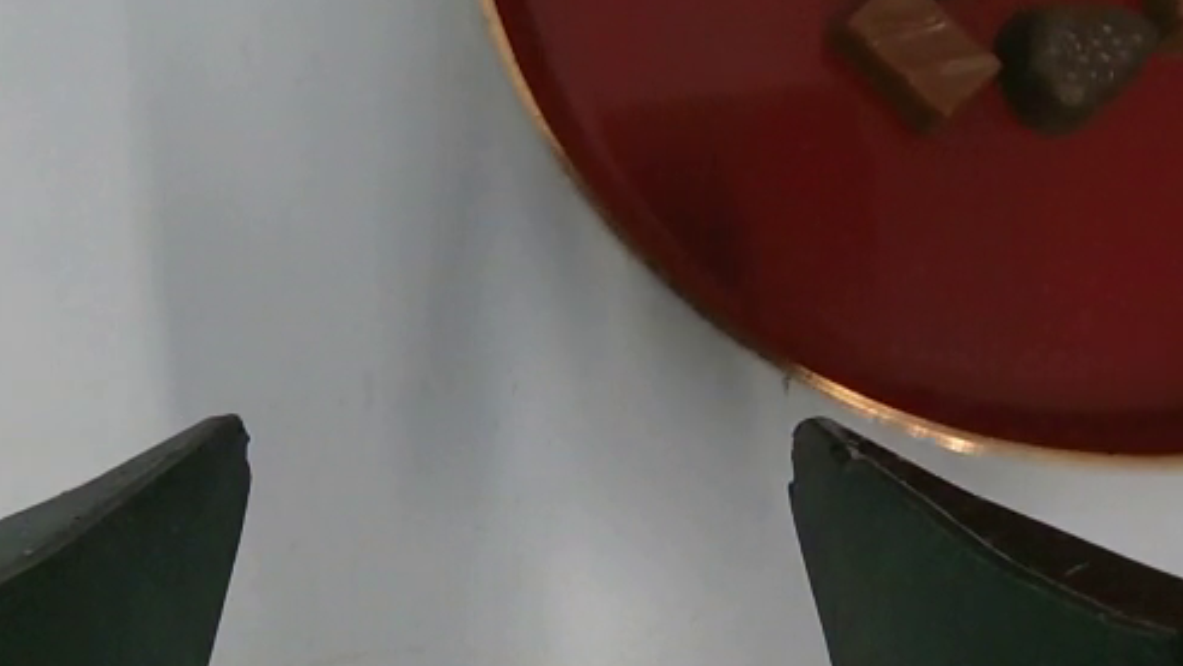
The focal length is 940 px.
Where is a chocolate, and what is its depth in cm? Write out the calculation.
Location: (905, 44)
Edge pixels: (866, 4), (965, 103)
Size in the image = √((965 − 866)² + (103 − 4)²) = 140 px
Physical size ≈ 3.2 cm
Depth = focal length × physical size / size in the image = 940 × 3.2 / 140 = 21.5 cm
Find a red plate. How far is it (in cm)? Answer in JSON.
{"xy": [989, 280], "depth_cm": 22.5}
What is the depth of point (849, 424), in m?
0.230
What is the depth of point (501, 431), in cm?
23.9
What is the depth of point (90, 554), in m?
0.096
